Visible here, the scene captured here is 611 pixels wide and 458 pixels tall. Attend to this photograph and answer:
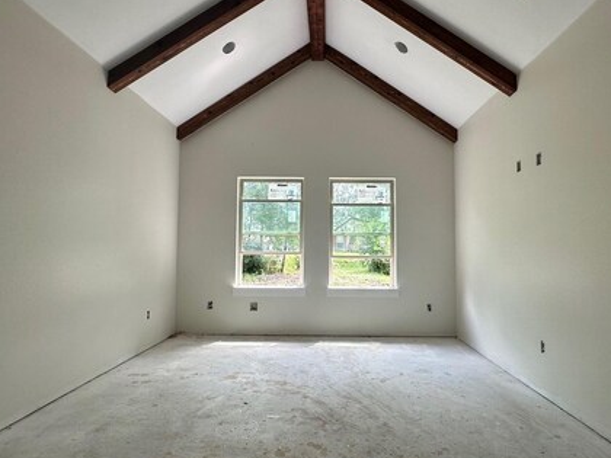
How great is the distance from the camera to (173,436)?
2.39 m

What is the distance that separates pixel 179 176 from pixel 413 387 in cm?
422

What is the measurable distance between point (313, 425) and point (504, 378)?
2.05 meters

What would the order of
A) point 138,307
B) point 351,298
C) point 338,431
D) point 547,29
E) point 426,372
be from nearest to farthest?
point 338,431
point 547,29
point 426,372
point 138,307
point 351,298

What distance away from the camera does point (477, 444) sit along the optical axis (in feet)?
7.31

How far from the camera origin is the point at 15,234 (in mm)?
2699

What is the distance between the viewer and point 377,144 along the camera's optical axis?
5.48 meters

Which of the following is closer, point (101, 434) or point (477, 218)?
point (101, 434)

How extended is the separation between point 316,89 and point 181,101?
194 centimetres

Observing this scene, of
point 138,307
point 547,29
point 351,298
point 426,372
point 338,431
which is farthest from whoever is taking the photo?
point 351,298

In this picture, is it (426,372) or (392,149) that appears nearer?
(426,372)

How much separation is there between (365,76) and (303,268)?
9.59ft

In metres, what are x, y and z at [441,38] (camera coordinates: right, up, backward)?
(1.38, 1.91, -3.68)

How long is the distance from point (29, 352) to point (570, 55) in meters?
4.52

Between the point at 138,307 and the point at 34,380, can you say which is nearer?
the point at 34,380

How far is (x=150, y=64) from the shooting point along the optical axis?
3864mm

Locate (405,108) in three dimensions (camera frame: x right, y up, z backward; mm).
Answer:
(1461, 1753, -5354)

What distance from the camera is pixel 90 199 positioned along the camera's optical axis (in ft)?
11.6

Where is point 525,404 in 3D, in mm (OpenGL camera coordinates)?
(1724, -1372, -2817)

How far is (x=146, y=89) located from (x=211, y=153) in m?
1.39

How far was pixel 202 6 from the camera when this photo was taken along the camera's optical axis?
381 cm

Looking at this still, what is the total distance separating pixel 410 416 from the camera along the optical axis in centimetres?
263

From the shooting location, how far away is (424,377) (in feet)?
11.5
